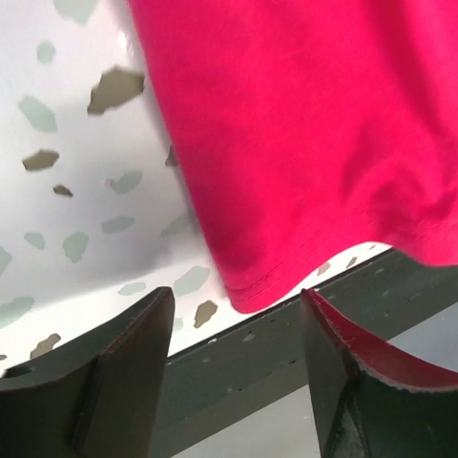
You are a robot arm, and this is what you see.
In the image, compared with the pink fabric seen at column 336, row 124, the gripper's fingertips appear lower.
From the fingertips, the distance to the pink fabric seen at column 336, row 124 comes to 78 millimetres.
